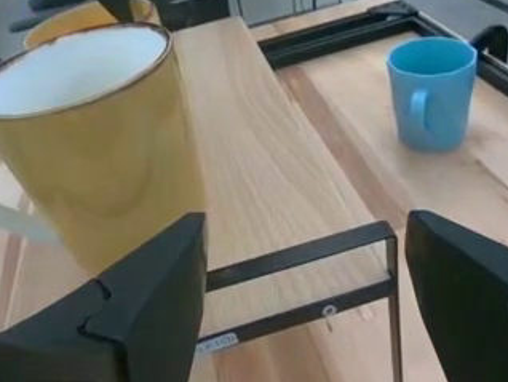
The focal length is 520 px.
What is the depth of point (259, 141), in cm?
37.3
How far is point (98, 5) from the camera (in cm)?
35.9
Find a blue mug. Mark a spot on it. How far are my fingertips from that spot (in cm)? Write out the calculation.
Where the fingertips would meet: at (307, 228), depth ≈ 10.9 cm
Blue mug: at (433, 91), depth ≈ 50.4 cm
Forward = object depth − fingertip depth = 50.4 − 10.9 = 39.5 cm
Right of the fingertips ≈ 16.1 cm
Down from the fingertips ≈ -6.5 cm
Straight-line distance = √(forward² + right² + down²) = √(39.5² + 16.1² + (-6.5)²) = 43.1 cm
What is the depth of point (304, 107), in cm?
68.1
